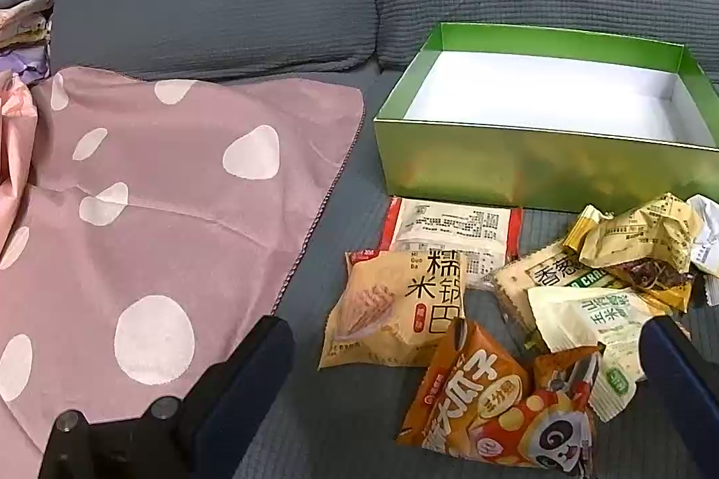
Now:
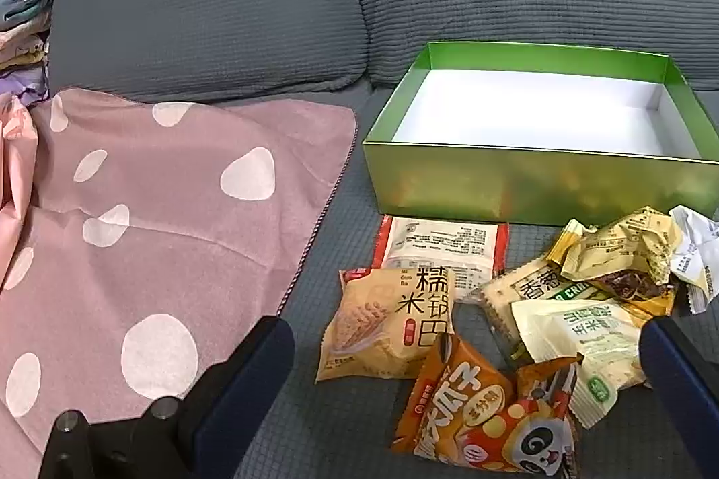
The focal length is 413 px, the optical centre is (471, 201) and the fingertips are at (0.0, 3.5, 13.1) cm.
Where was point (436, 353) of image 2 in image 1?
[449, 340]
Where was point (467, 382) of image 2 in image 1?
[483, 371]
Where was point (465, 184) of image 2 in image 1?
[477, 166]
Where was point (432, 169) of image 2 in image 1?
[443, 149]
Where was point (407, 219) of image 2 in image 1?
[416, 201]
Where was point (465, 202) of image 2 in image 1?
[477, 184]
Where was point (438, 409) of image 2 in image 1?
[451, 399]
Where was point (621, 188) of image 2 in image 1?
[636, 175]
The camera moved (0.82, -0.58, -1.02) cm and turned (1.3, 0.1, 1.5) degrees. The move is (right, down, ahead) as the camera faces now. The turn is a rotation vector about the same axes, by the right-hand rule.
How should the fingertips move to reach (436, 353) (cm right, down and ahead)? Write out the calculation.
In image 1: (449, 340)
Lens distortion: too large to triangulate
Estimated depth ~ 18.4 cm
Right of the camera ~ -1.6 cm
Down from the camera ~ 7.1 cm
From the fingertips = (right, down, depth) - fingertips = (-1.6, 7.1, 18.4) - (0.0, 3.5, 13.1) = (-1.6, 3.6, 5.3) cm
Would the fingertips close on that exact spot? no
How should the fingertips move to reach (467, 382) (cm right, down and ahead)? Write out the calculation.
In image 1: (483, 371)
Lens distortion: small
Corrected for the turn = (483, 371) rotated by (-1.3, -0.1, -1.5) degrees = (487, 382)
Disparity in x = 487 - 467 = 20 px
Pixels from centre = 487 - 471 = 16 px
Depth = (focal length * move right - pixels from centre * move ahead) / disparity = (413 * 0.82 - 16 * (-1.02)) / 20 = (338.66 - (-16.32)) / 20 = 354.98 / 20 = 17.7 cm
Right of the camera ~ -0.2 cm
Down from the camera ~ 8.3 cm
From the fingertips = (right, down, depth) - fingertips = (-0.2, 8.3, 17.7) - (0.0, 3.5, 13.1) = (-0.2, 4.8, 4.6) cm
Would the fingertips close on that exact spot? no
